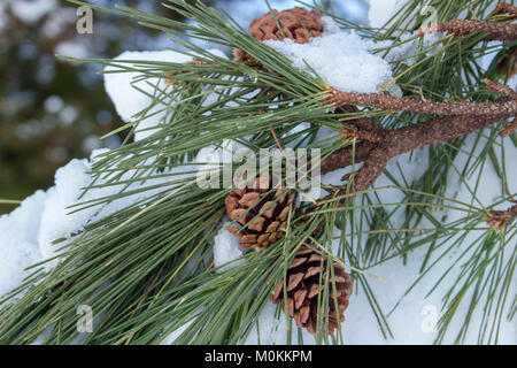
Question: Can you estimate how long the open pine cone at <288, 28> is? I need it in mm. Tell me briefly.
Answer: close to 59 mm

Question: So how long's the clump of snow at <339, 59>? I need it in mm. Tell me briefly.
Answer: 74 mm, roughly.

